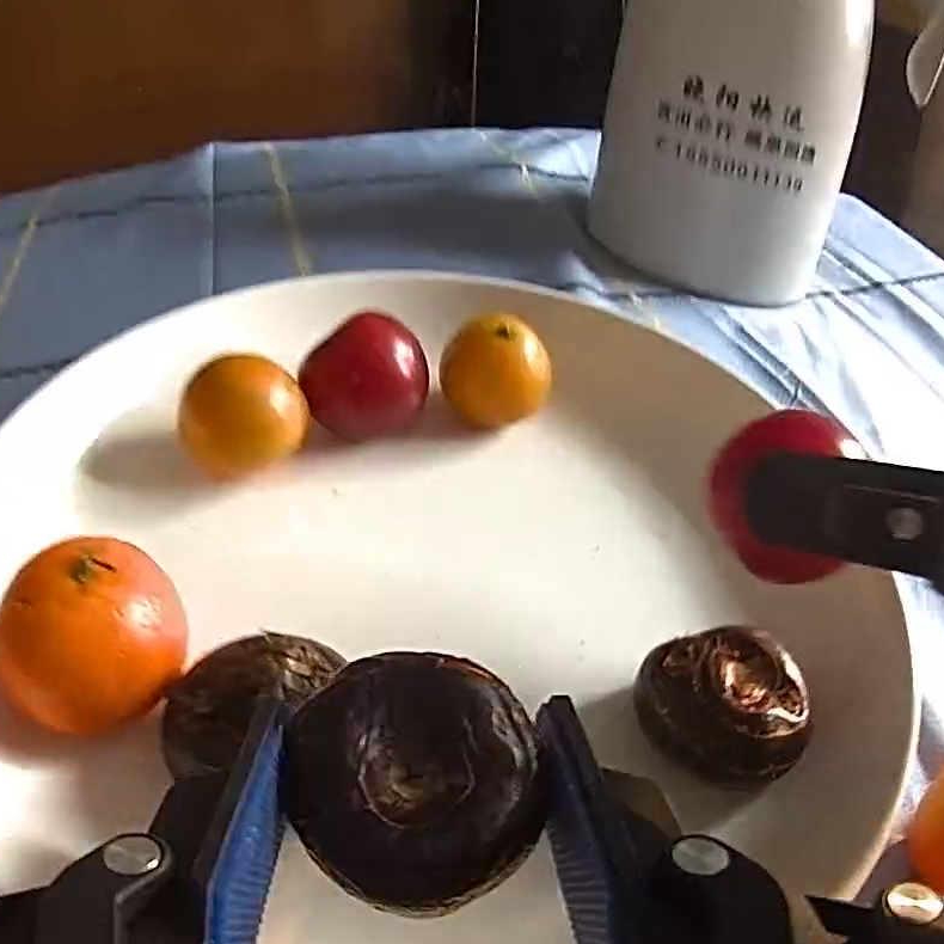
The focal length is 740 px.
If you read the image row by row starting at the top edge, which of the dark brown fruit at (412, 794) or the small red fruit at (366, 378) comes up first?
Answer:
The small red fruit
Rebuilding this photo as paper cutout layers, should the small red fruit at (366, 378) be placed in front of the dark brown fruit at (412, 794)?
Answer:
No
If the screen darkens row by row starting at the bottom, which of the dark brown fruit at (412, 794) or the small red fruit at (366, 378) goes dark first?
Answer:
The dark brown fruit
